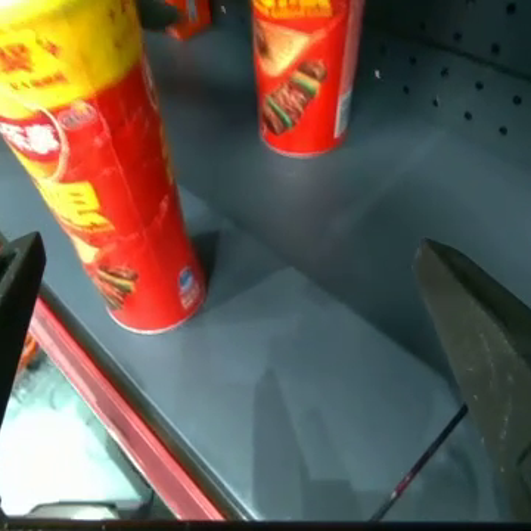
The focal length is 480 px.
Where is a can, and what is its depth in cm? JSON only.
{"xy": [307, 30], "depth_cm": 28.5}
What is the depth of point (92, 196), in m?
0.191
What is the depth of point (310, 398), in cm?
26.1
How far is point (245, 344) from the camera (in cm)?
28.7
